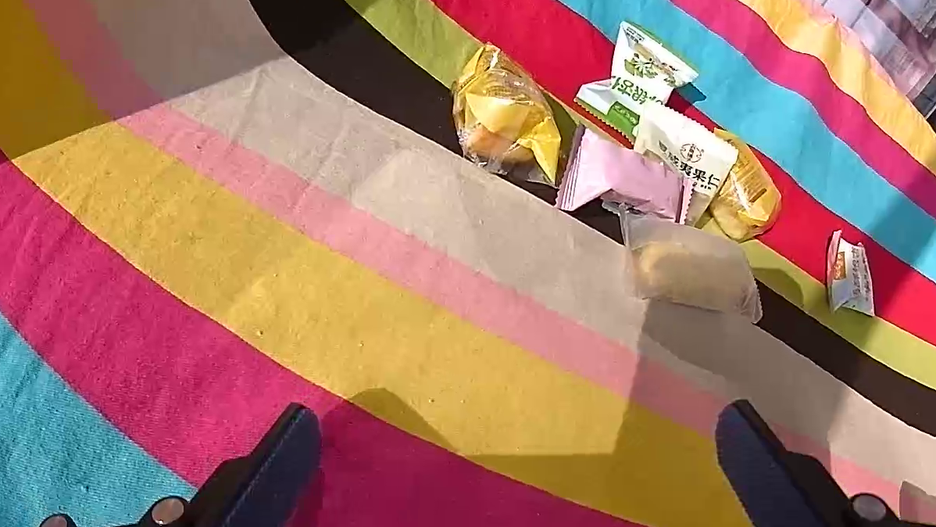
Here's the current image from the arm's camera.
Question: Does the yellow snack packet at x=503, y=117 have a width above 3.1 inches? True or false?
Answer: false

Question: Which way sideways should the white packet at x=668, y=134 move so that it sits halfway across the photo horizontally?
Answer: left

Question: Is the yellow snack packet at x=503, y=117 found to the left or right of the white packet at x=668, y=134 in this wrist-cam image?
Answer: left

